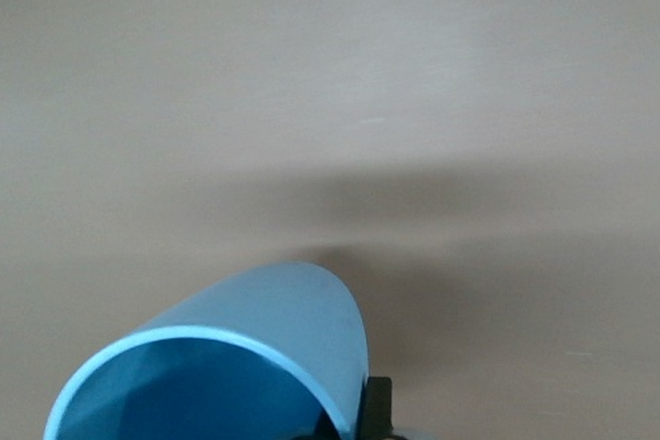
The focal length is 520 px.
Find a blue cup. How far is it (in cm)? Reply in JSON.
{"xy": [241, 367], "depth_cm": 21.8}
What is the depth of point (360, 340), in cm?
18.9
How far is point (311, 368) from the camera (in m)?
0.13
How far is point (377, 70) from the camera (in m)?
0.28
